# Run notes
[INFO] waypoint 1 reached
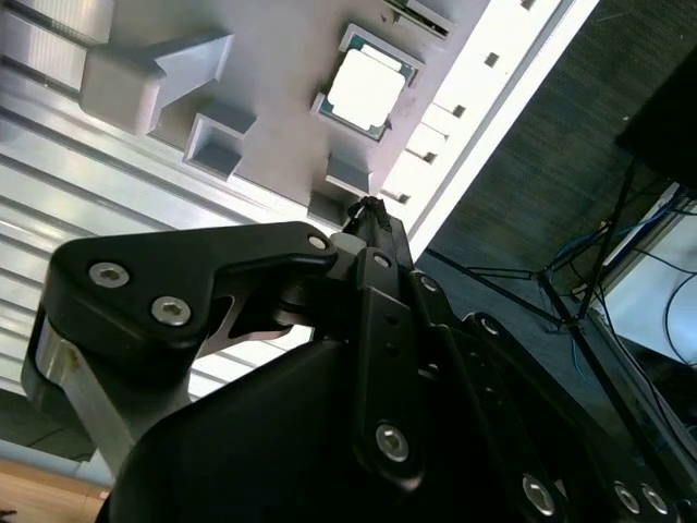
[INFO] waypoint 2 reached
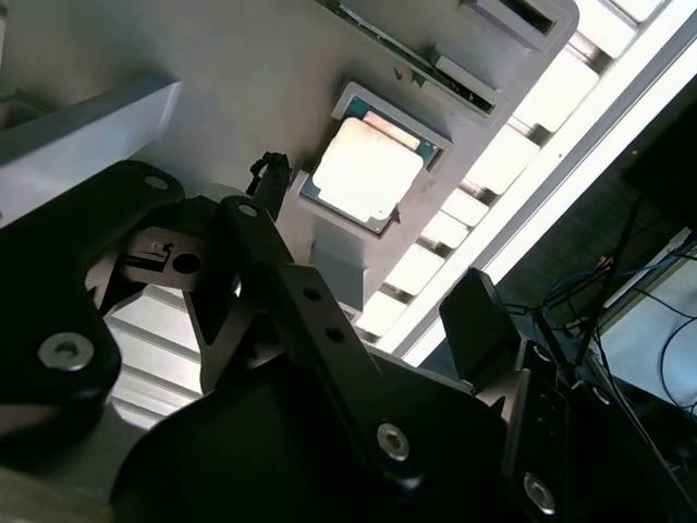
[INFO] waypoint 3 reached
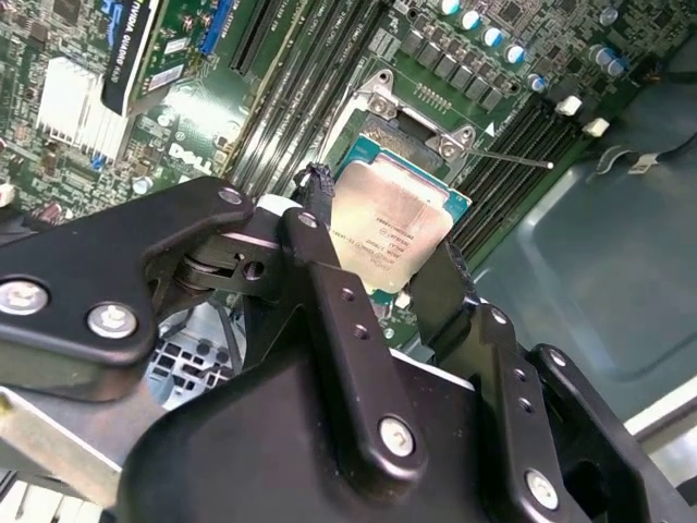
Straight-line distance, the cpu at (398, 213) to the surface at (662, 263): five inches.
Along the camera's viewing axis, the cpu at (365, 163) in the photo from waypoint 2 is eight inches out.
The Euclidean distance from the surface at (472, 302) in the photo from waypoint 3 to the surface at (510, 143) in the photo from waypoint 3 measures six inches.
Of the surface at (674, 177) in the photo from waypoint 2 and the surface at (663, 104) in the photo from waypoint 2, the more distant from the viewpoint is the surface at (674, 177) in the photo from waypoint 2.
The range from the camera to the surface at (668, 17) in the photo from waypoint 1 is thirty-nine inches.
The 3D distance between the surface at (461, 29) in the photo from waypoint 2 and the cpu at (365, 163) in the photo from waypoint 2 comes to three inches.
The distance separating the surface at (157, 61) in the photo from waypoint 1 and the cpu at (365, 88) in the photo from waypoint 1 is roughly six inches.
